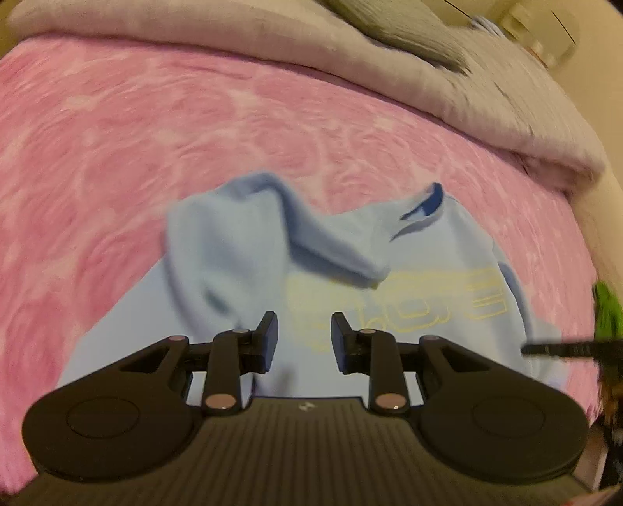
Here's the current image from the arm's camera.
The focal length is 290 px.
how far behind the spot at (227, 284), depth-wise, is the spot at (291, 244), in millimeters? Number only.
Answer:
50
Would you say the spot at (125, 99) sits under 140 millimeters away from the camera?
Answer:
no
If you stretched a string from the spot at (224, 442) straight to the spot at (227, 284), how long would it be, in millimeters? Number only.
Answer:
204
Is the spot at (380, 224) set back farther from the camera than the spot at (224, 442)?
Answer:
yes
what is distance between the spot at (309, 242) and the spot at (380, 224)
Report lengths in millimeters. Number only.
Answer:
131
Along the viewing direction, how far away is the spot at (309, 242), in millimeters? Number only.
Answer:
285
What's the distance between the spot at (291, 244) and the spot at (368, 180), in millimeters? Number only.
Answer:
178
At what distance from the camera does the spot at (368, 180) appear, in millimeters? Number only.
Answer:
404
